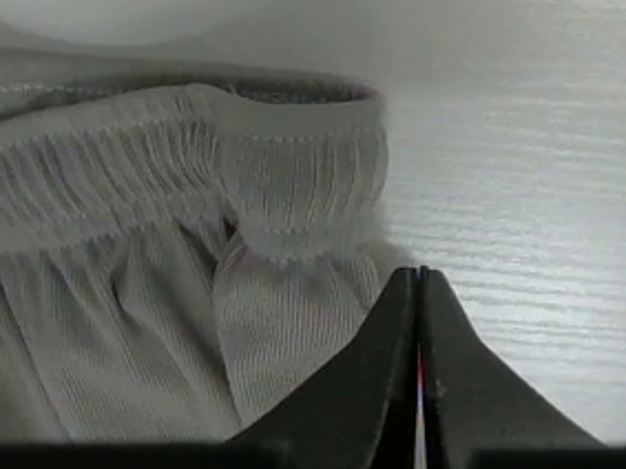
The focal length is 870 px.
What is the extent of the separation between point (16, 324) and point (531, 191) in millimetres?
133

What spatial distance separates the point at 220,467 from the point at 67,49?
188mm

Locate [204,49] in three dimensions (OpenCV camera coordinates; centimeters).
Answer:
(-2.5, -4.3, 20.2)

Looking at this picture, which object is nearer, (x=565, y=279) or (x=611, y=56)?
(x=611, y=56)

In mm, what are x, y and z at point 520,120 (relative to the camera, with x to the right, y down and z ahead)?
(49, -27, 197)

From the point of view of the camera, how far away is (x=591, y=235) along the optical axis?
0.672 feet

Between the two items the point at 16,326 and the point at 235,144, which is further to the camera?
the point at 16,326

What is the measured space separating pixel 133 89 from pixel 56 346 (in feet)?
0.22

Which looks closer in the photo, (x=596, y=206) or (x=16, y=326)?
(x=596, y=206)

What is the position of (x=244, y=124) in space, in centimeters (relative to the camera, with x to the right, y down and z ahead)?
(-1.5, -2.4, 19.4)

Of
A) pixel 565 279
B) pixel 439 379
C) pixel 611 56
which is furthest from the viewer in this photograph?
pixel 565 279

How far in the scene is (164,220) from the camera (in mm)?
212

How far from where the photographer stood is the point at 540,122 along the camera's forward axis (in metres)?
0.20

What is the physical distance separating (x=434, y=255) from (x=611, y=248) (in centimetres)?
4.3

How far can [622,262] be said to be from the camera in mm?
206

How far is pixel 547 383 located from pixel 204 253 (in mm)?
93

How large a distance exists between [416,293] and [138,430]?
12.3 centimetres

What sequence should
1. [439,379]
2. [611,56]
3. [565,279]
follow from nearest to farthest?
[439,379]
[611,56]
[565,279]

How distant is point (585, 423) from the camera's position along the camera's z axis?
22.5cm

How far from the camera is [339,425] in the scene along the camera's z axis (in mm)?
85

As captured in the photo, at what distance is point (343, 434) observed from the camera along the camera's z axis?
0.271 feet

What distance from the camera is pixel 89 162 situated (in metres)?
0.20

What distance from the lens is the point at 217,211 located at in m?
0.21
